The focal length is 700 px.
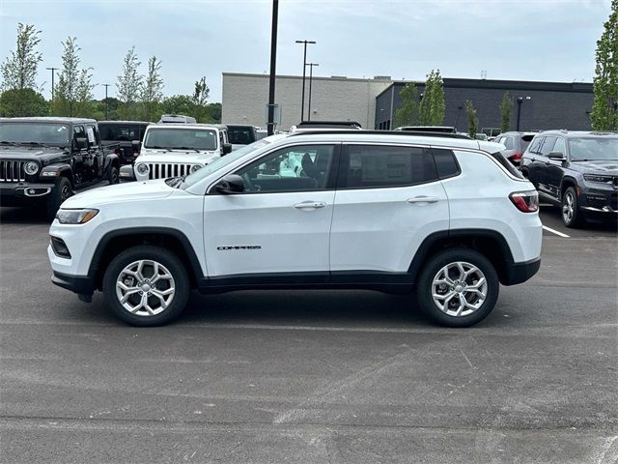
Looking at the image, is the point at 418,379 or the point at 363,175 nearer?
the point at 418,379

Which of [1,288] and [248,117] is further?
[248,117]

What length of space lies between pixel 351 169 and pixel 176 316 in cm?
211

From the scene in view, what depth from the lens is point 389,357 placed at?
18.9 feet

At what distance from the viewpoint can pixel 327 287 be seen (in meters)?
6.56

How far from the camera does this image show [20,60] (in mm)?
24688

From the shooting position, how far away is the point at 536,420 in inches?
180

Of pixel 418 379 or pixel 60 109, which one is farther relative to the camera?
pixel 60 109

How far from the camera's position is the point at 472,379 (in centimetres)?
529

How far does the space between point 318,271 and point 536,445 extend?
2750mm

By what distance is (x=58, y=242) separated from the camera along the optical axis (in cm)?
652

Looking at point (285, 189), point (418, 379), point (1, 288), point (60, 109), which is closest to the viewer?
point (418, 379)

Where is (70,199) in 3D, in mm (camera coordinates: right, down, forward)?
(-2277, -308, 6664)

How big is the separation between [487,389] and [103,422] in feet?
8.79

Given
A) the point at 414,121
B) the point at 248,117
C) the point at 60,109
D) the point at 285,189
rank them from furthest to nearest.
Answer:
the point at 248,117, the point at 414,121, the point at 60,109, the point at 285,189

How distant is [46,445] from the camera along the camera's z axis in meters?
4.08

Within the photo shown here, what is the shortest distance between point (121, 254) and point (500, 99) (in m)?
52.9

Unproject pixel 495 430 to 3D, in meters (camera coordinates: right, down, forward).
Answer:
(1.18, 1.25, 4.41)

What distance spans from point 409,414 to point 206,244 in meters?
2.58

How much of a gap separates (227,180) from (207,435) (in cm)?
265

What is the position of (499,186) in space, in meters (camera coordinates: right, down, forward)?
(1.80, -0.43, 6.62)

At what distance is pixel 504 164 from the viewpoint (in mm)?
6789

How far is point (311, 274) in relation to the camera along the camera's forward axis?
21.2ft
